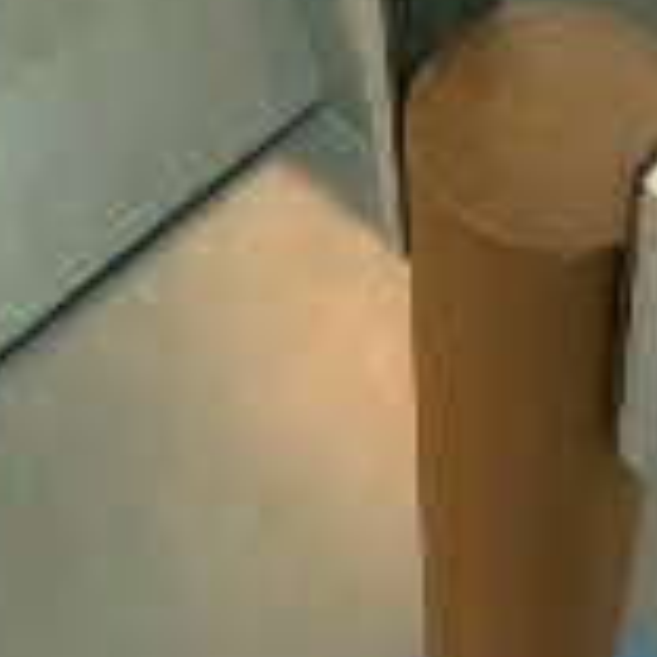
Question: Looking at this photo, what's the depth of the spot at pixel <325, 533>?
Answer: Approximately 0.449 m

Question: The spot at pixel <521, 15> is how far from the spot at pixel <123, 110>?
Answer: Approximately 0.435 m

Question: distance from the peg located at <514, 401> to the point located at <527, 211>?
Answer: Approximately 0.020 m

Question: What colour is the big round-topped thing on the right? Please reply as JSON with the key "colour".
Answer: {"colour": "brown"}

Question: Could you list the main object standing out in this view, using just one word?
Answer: Cylinder

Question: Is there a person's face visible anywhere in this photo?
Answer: No, there is no face in view.

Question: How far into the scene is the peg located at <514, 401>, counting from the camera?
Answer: Approximately 0.129 m

